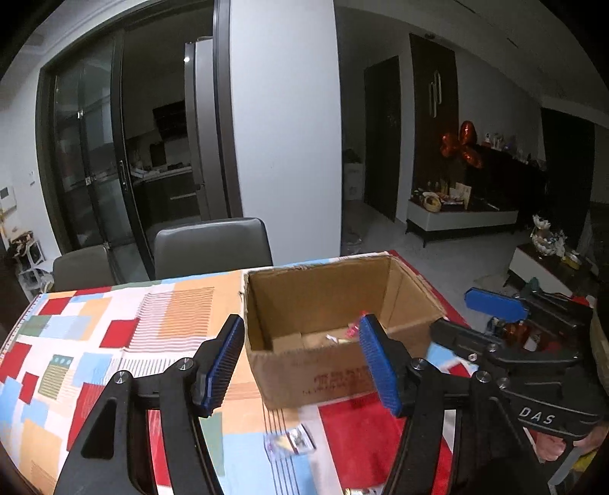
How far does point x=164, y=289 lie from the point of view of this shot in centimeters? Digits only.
55.4

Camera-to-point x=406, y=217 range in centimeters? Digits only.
250.1

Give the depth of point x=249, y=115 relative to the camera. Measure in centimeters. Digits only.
105.6

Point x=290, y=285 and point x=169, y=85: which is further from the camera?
point x=169, y=85

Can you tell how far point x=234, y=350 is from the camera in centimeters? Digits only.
10.1

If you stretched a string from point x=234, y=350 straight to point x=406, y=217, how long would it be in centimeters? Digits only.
275.4

